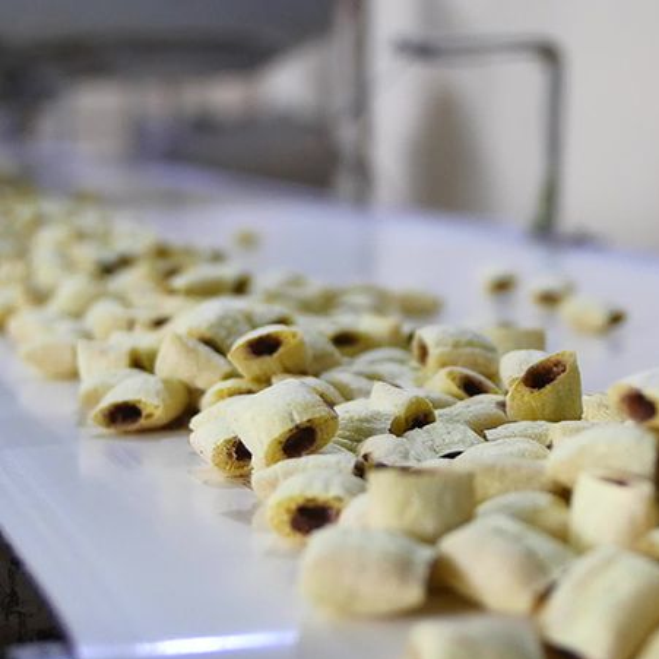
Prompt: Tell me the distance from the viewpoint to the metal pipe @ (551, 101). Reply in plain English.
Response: The camera is separated from the metal pipe @ (551, 101) by 4 ft.

